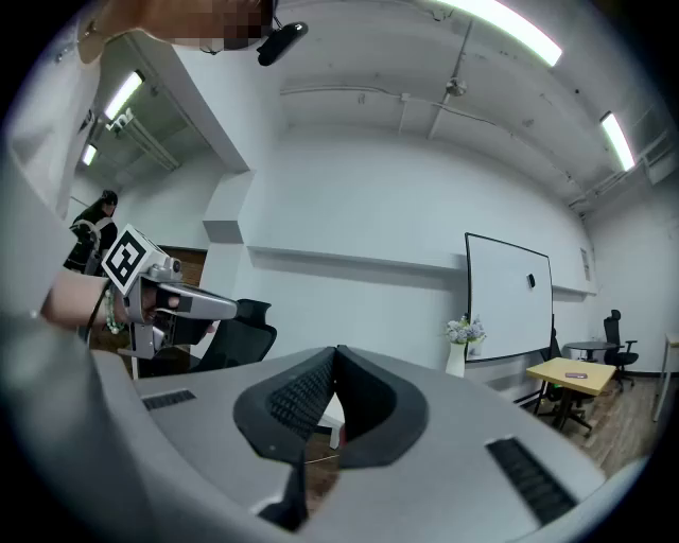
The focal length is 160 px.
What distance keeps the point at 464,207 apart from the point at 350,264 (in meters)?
1.276

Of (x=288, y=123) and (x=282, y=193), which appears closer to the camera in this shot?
(x=282, y=193)

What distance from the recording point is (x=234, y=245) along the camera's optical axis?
50.31 inches

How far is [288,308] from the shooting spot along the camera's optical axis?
4.341 feet

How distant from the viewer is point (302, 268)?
139.8 cm

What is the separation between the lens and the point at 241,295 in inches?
50.47

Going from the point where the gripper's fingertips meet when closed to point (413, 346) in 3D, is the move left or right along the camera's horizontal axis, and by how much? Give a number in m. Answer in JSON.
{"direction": "right", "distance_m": 0.622}

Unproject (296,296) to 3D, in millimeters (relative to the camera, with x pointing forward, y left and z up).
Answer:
(1343, 370, -231)

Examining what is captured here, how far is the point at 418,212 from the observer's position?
1291 millimetres

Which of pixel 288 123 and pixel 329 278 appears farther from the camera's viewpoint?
pixel 288 123

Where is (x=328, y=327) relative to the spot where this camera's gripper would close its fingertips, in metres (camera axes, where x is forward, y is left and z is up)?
(1.160, 0.084, -0.419)

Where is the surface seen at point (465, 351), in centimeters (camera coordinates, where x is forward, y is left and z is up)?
(86.5, -86.5, -56.5)

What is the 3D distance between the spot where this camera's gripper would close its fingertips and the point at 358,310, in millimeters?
1227

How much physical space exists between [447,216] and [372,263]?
82.8 centimetres

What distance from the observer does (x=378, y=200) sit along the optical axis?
1333 mm

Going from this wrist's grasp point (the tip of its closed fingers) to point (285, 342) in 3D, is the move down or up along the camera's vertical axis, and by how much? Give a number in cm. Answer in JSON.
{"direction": "down", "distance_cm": 55.8}

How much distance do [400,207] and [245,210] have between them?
1346 mm

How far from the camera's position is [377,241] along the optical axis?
1.243m

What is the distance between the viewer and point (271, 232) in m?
1.314

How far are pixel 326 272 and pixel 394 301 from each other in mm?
631

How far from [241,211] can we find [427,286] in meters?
1.712

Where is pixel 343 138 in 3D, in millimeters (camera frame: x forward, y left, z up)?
(1572, -44, 1542)

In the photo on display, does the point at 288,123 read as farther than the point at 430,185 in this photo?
Yes

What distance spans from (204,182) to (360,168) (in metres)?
2.016

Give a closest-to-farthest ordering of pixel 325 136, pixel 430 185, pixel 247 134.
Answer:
pixel 247 134
pixel 430 185
pixel 325 136

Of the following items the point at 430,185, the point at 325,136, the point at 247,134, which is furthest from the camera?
the point at 325,136

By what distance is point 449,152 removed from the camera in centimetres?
148.7
